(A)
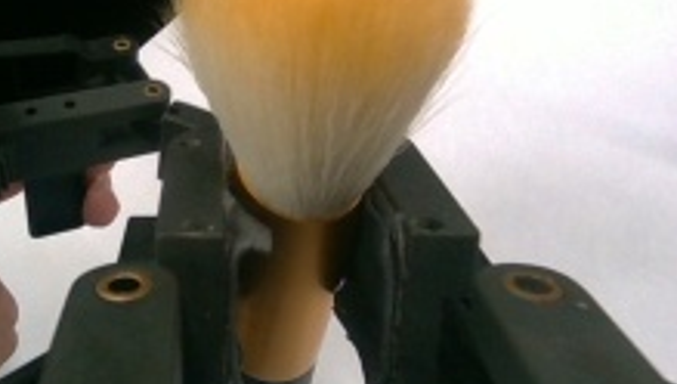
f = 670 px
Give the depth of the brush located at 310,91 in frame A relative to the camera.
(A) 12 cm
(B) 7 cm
(B)
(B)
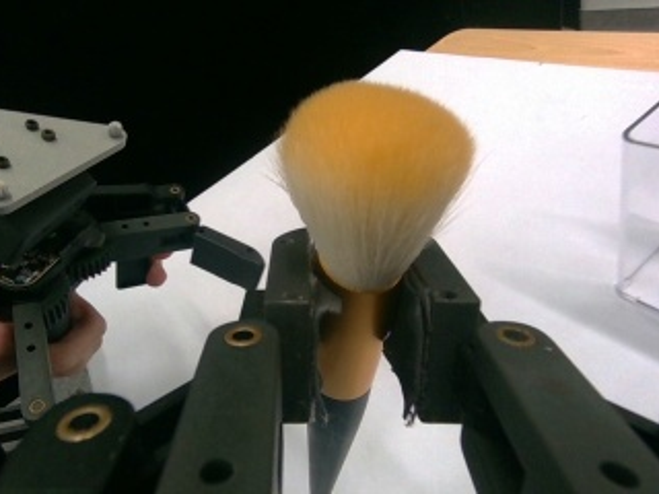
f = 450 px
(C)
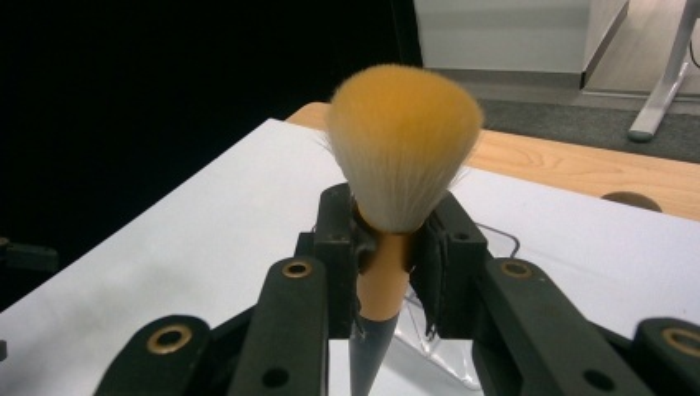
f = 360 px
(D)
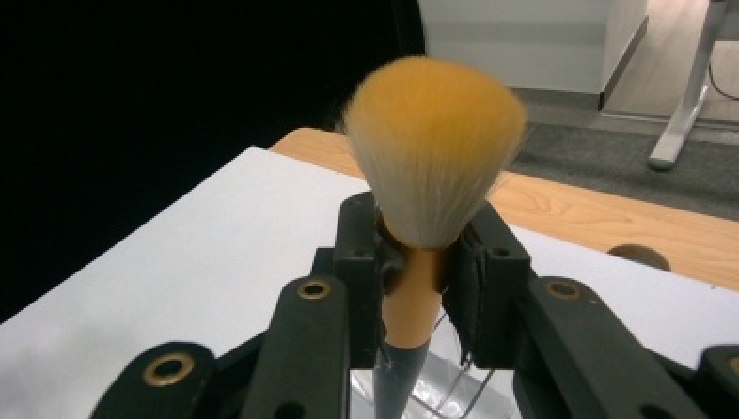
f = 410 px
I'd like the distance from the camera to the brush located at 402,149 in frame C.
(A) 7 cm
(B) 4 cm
(A)
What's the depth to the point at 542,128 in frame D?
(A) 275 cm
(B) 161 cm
(B)
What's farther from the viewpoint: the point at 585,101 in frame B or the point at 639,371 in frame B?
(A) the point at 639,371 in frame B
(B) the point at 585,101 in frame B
(B)
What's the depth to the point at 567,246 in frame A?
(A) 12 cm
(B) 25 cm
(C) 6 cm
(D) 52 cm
(B)
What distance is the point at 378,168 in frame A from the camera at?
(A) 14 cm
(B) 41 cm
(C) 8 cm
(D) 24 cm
(C)
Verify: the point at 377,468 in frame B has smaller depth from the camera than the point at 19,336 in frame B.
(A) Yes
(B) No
(B)
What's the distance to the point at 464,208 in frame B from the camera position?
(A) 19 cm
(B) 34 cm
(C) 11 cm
(B)
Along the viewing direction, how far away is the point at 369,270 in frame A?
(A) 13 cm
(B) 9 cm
(B)
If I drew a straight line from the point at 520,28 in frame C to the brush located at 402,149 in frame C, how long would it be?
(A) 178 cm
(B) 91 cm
(A)
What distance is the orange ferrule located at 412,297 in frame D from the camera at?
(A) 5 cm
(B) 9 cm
(B)
